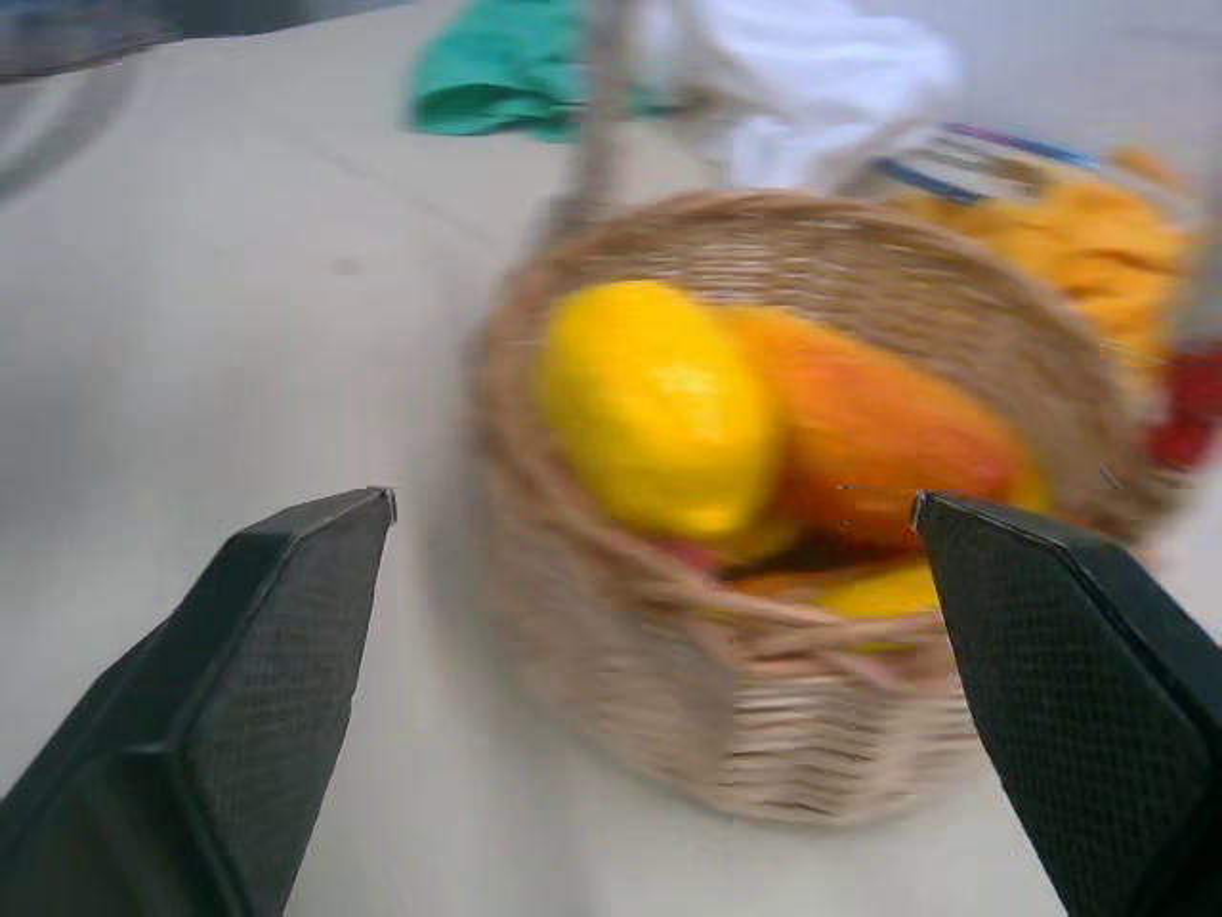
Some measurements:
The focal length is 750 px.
Measured along its longest side, the lemon located at x=659, y=411 is about 7.7 cm.
The width across the lemon located at x=659, y=411 works out to 5.5 cm.
By my estimate, the lemon located at x=659, y=411 is 18.1 cm from the camera.
